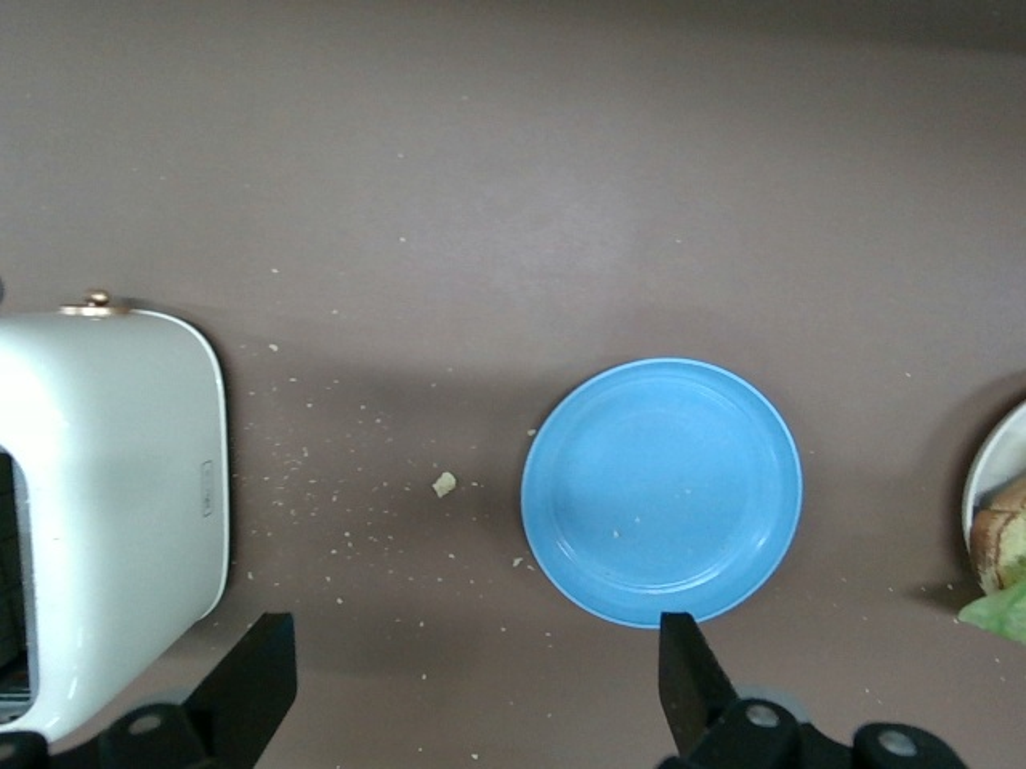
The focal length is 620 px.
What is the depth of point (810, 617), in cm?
47.7
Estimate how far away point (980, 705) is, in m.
0.49
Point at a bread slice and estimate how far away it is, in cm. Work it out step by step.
Position in the image: (999, 529)
Edge pixels: (997, 510), (997, 590)
Span in pixels = 590 − 510 = 80 px
Real span ≈ 5.6 cm
Distance = focal length × real span / span in pixels = 620 × 5.6 / 80 = 43.4 cm
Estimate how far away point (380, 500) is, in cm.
46.1
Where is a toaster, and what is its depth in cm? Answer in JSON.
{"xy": [113, 391], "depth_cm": 32.3}
